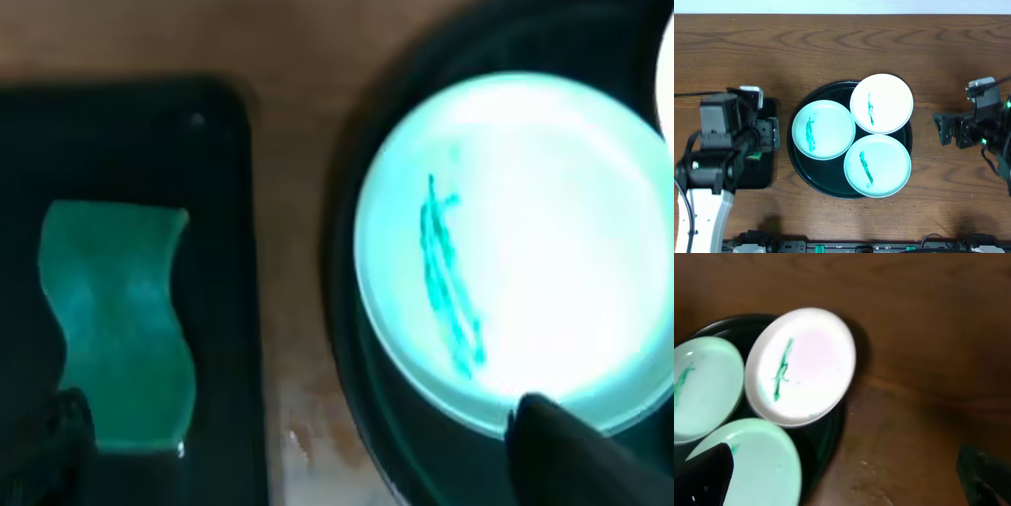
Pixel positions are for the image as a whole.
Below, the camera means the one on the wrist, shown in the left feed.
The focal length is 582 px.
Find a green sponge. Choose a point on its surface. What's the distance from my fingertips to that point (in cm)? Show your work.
Where the fingertips would meet: pixel (295, 422), depth ≈ 9.5 cm
Green sponge: pixel (120, 324), depth ≈ 27.8 cm
Forward = object depth − fingertip depth = 27.8 − 9.5 = 18.3 cm
Right of the fingertips ≈ -8.6 cm
Down from the fingertips ≈ 1.8 cm
Distance = √(forward² + right² + down²) = √(18.3² + (-8.6)² + 1.8²) = 20.3 cm
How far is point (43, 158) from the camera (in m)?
0.32
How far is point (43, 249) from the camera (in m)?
0.28
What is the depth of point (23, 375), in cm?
29.7
